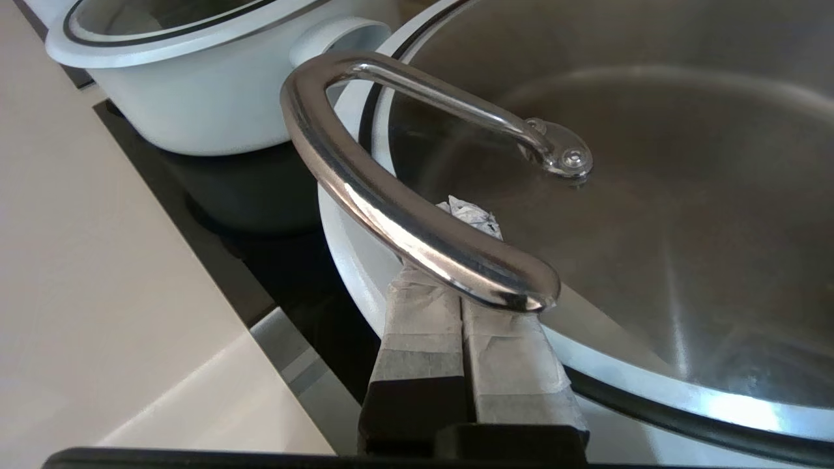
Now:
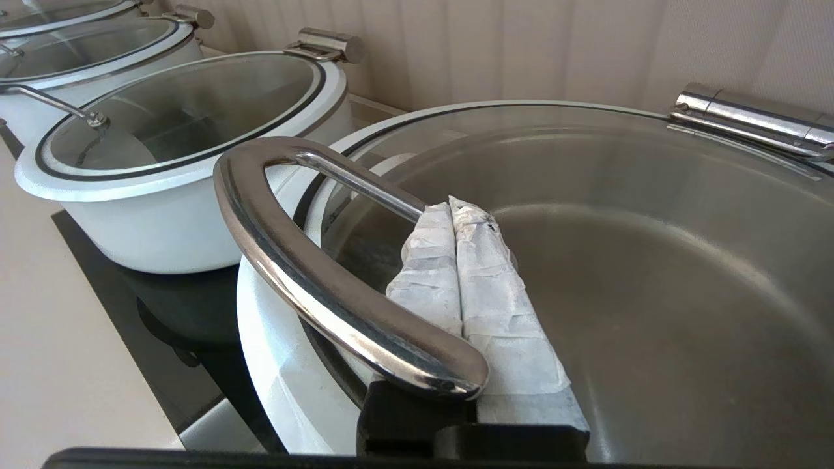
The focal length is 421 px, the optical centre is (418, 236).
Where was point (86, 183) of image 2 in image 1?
[115, 49]
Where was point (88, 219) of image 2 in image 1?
[122, 91]
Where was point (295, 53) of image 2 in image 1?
out of view
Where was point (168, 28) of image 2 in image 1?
out of view
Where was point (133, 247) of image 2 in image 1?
[172, 124]
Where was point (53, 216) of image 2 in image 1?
[96, 107]
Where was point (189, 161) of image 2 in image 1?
[215, 21]
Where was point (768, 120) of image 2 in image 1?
out of view
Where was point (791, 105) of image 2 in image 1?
out of view
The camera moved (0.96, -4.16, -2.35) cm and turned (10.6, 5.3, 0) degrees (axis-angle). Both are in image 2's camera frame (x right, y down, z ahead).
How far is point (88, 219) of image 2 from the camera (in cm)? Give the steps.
In image 1: (122, 91)
Lens distortion: small
Without the rotation = (122, 91) rotated by (-10.6, -5.3, 0) degrees = (76, 167)
Shift in y = 167 - 219 = -52 px
Pixels from centre = 167 - 236 = -69 px
Depth = (focal length × move down - pixels from centre × move ahead) / shift = (421 × (-4.16) - (-69) × (-2.35)) / (-52) = (-1751.36 - 162.15) / (-52) = -1913.51 / (-52) = 36.8 cm
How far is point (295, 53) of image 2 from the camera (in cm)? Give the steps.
In image 1: out of view, so can't triangulate
Depth ≈ 51.7 cm
